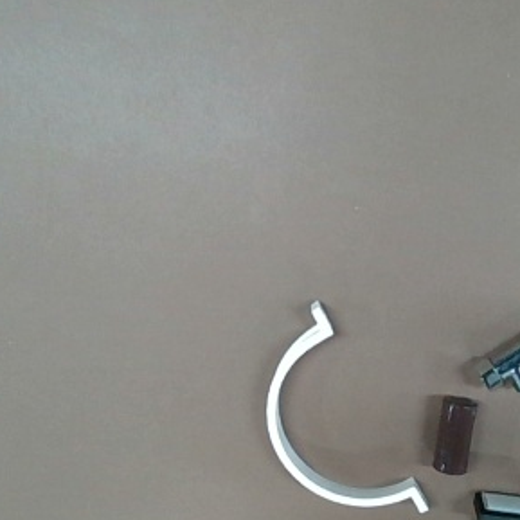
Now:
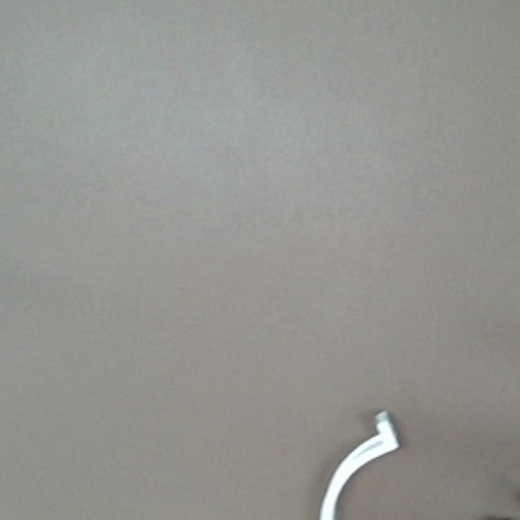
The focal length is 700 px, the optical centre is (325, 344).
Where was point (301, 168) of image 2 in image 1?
[206, 56]
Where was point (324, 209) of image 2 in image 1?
[234, 97]
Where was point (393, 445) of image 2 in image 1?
[329, 332]
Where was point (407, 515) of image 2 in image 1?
[352, 404]
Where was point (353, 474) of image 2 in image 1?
[292, 367]
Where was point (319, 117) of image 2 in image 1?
[218, 2]
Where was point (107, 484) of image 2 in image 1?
[43, 412]
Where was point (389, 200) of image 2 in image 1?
[299, 81]
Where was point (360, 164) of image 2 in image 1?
[266, 47]
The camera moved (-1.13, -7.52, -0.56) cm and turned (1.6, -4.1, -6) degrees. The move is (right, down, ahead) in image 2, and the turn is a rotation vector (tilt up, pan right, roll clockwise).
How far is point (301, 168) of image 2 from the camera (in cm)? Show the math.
Match in image 1: (206, 56)
Lens distortion: small
With the camera's turn undone = (206, 56) rotated by (-1.6, 4.1, 6) degrees = (287, 73)
Parallax in y = 73 - 168 = -95 px
Pixels from centre = 73 - 344 = -271 px
Depth = (focal length · move down - pixels from centre · move ahead) / parallax = (700 · (-7.52) - (-271) · (-0.56)) / (-95) = (-5264 - 151.76) / (-95) = -5415.76 / (-95) = 57.0 cm
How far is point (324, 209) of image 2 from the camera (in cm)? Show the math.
Match in image 1: (234, 97)
Lens distortion: small
With the camera's turn undone = (234, 97) rotated by (-1.6, 4.1, 6) degrees = (310, 115)
Parallax in y = 115 - 209 = -94 px
Pixels from centre = 115 - 344 = -229 px
Depth = (focal length · move down - pixels from centre · move ahead) / parallax = (700 · (-7.52) - (-229) · (-0.56)) / (-94) = (-5264 - 128.24) / (-94) = -5392.24 / (-94) = 57.4 cm
